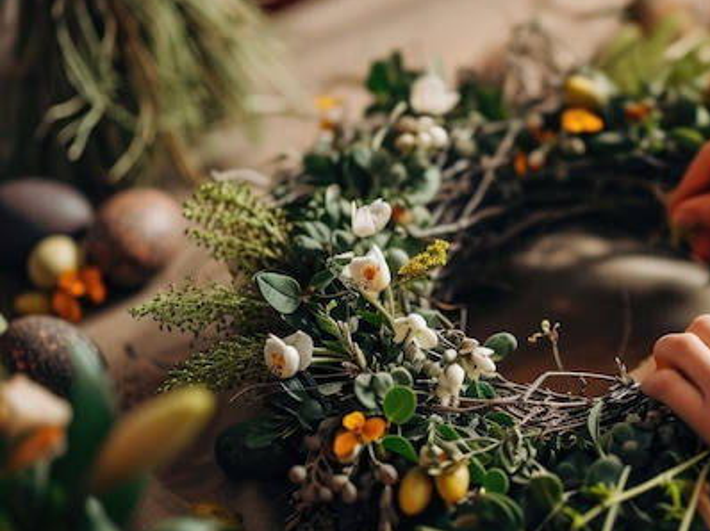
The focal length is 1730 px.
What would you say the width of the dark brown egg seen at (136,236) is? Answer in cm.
4.9 cm.
